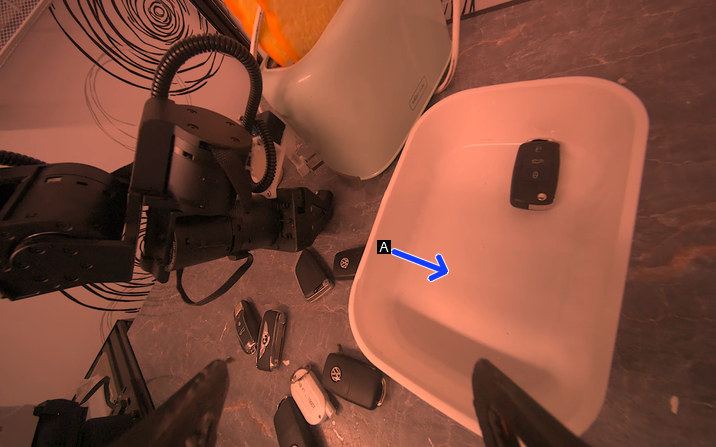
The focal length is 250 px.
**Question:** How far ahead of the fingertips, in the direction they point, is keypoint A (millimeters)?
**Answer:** ~139mm

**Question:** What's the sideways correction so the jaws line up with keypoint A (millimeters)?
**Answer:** right 92mm

